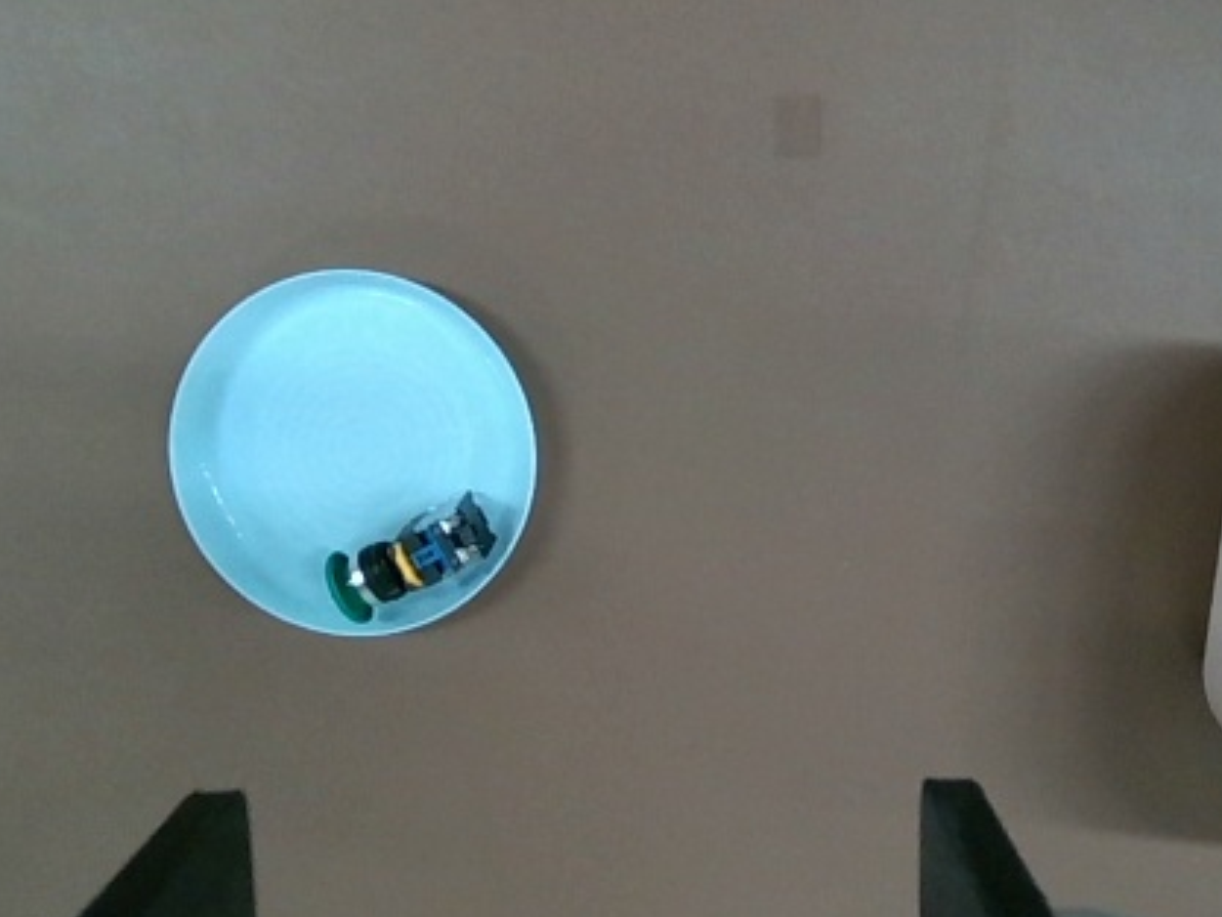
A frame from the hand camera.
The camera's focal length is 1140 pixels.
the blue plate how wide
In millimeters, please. 185 millimeters
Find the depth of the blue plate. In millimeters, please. 576 millimeters
